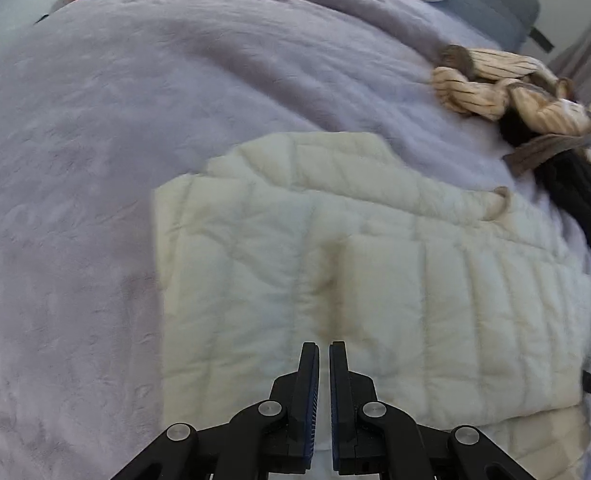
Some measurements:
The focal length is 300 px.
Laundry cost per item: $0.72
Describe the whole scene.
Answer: A cream quilted garment lies folded on a soft, pale purple-grey blanket. A black two-fingered gripper reaches in from the bottom edge. At the top right there is a bunched, striped beige and brown fabric item next to something black.
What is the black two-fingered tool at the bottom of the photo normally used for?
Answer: It is used for gripping and picking up objects.
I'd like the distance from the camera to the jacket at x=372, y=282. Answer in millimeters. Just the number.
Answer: 172
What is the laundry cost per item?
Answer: $0.72
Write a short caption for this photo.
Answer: Folded cream quilted garment on a soft blanket
